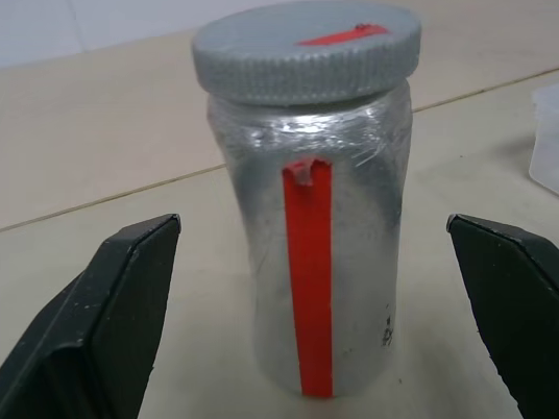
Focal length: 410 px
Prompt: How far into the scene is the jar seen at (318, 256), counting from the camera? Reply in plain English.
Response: The jar seen at (318, 256) appears at a camera distance of 94 mm.

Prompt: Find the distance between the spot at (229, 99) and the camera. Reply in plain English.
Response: As far as I can tell, the spot at (229, 99) is 81 mm from the camera.

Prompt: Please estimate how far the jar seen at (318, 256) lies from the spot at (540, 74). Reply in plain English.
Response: The jar seen at (318, 256) and the spot at (540, 74) are 315 mm apart.

